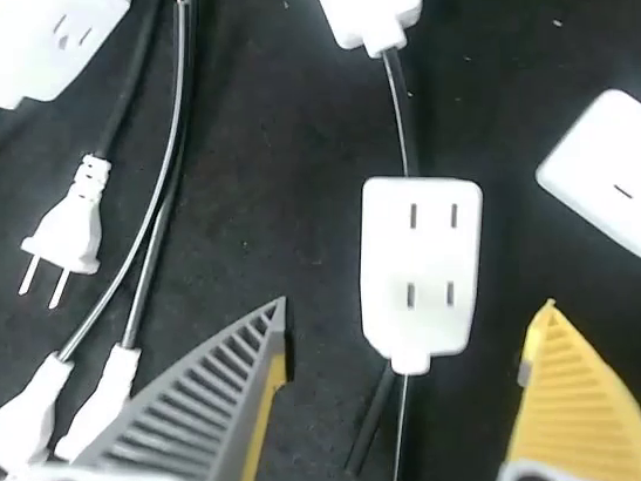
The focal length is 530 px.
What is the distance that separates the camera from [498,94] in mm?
162

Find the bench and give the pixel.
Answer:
[251, 166]

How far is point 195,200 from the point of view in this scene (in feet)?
0.59

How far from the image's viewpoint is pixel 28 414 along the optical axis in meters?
0.18

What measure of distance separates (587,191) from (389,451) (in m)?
0.10

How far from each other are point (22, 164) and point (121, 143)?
0.127ft

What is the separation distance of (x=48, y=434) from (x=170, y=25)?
14.6 cm

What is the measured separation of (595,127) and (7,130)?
19.2 cm

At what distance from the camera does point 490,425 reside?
6.44 inches

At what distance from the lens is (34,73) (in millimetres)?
171

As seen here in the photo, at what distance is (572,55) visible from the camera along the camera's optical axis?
6.24 inches

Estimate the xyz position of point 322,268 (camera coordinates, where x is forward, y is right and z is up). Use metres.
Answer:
(0.172, 0.001, -0.009)

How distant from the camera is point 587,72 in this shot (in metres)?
0.16

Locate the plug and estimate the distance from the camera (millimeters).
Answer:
(66, 235), 176 millimeters

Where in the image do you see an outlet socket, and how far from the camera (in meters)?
(422, 249), 0.137 meters

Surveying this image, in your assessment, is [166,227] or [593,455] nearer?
[593,455]

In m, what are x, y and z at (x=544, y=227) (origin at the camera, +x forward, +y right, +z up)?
(0.160, 0.067, 0.004)

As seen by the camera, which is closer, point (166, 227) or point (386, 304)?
point (386, 304)

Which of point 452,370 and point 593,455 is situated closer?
point 593,455

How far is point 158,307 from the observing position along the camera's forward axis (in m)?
0.18
